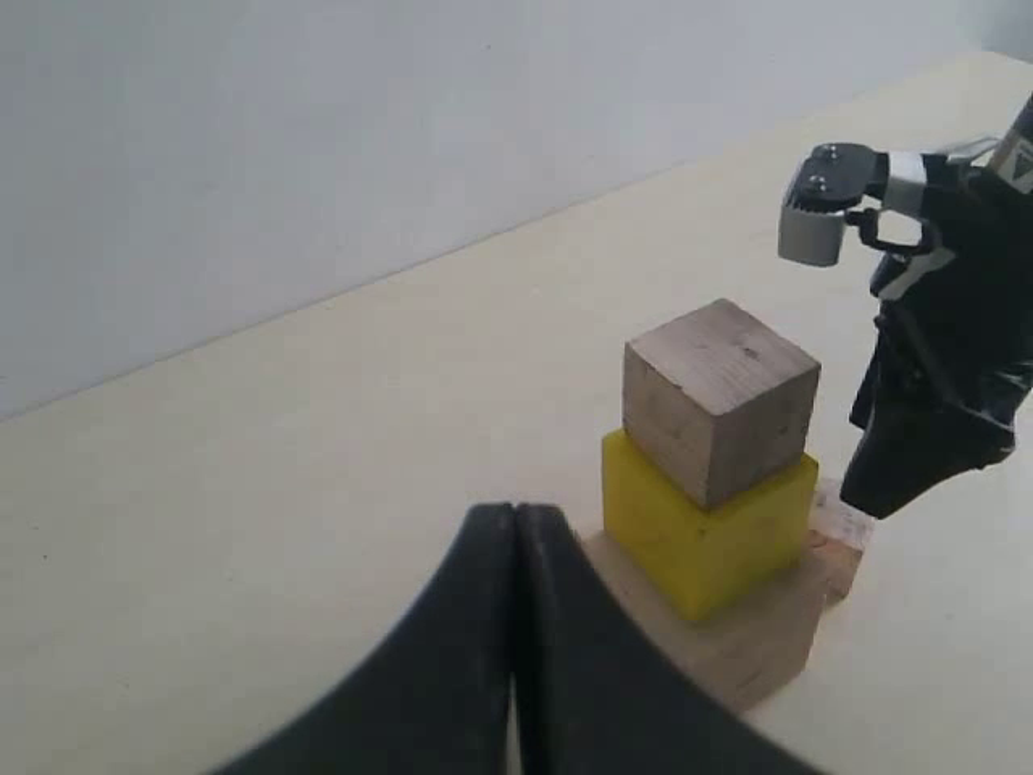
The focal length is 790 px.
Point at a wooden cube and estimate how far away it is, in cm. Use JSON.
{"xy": [719, 391], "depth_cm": 27.4}
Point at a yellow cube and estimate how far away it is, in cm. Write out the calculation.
Pixel: (704, 557)
Opposite edges: (603, 517), (805, 546)
Apparent size = √((805 − 603)² + (546 − 517)²) = 204 px
Real size ≈ 8.5 cm
Distance from the camera = focal length × real size ÷ apparent size = 790 × 8.5 ÷ 204 = 32.9 cm
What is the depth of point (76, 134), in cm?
52.2
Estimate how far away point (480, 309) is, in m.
0.652
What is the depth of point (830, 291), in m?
0.629
